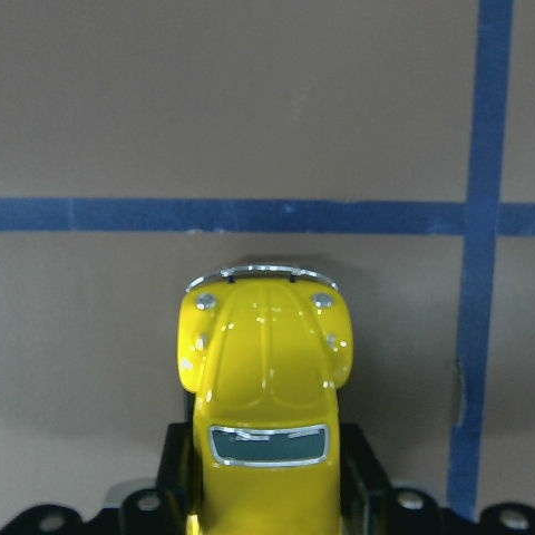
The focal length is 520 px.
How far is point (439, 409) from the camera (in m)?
0.163
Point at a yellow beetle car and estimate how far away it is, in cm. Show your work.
Pixel: (265, 340)
Endpoints: (195, 400), (336, 400)
Size in pixels = 336 − 195 = 141 px
Real size ≈ 3.5 cm
Depth = focal length × real size / size in pixels = 520 × 3.5 / 141 = 12.9 cm
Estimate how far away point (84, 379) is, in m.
0.160
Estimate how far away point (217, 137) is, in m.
0.151
